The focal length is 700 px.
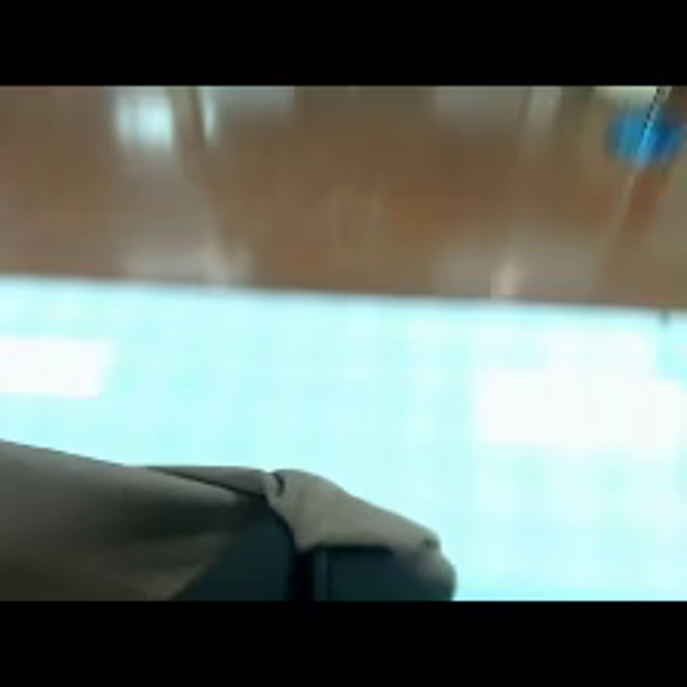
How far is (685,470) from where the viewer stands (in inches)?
24.82

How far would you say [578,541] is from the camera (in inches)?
23.53
